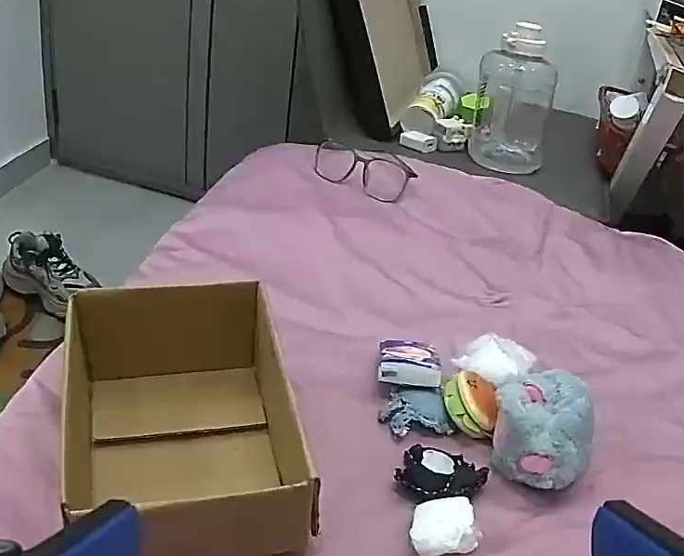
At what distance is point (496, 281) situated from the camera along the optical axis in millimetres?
723

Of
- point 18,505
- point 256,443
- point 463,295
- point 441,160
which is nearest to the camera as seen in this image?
point 18,505

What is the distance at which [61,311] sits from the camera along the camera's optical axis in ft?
4.175

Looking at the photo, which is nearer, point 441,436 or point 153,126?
point 441,436

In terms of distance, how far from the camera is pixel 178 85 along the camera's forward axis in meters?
1.564

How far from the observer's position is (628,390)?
601mm

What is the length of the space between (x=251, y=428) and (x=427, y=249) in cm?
31.5

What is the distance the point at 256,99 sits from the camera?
1.520 m

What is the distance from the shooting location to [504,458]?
1.634ft

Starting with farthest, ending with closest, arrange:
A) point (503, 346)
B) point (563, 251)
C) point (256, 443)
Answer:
point (563, 251), point (503, 346), point (256, 443)

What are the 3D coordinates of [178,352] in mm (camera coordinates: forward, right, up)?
(554, -133, -60)

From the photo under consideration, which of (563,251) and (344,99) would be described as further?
(344,99)

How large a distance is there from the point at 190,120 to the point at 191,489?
1.273 meters

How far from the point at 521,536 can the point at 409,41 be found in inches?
39.67

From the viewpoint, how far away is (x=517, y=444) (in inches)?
19.12

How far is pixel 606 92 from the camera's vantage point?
44.38 inches

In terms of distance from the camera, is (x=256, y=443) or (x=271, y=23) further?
(x=271, y=23)

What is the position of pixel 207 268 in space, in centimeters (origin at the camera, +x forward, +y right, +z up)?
(69.2, -13.5, 1.1)

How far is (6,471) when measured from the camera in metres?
0.464

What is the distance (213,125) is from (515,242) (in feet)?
3.282

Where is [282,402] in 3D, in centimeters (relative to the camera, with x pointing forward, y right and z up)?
(46.8, -4.1, -8.4)

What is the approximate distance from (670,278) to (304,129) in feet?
3.132

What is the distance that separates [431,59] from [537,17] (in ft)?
0.751
